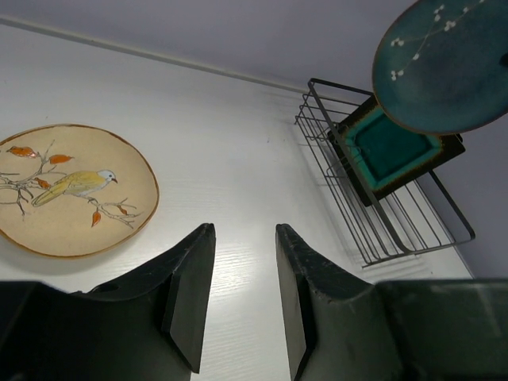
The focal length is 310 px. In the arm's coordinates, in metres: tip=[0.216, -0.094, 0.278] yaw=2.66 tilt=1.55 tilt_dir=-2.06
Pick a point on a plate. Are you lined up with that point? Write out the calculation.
Plate: at (80, 190)
Where the gripper would land if lowered vertically: (145, 343)
Offset right in the image ≈ -0.118 m
Offset up in the image ≈ 0.166 m
Image right, in the arm's axes = (cos(yaw), sin(yaw)) = (cos(2.66), sin(2.66)) = (-0.886, 0.463)
Image up, in the arm's axes = (-sin(yaw), cos(yaw)) = (-0.463, -0.886)
Move = offset right × image right + offset up × image up = -0.118 × (-0.886, 0.463) + 0.166 × (-0.463, -0.886) = (0.028, -0.202) m
Target = tip + move = (0.216, -0.094) + (0.028, -0.202) = (0.244, -0.296) m
Distance to move = √(0.028² + (-0.202)²) = 0.204 m
Lined up (within 0.02 m)? 0.204 ≥ 0.02, so no
